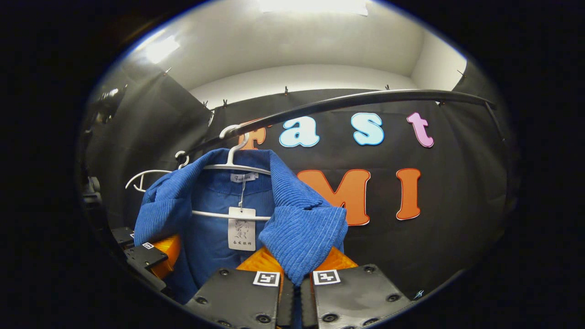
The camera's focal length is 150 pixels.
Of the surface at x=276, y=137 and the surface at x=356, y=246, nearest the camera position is the surface at x=356, y=246.
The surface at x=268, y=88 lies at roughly 58.6 inches from the camera.
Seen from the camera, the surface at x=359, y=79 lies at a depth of 55.1 inches.
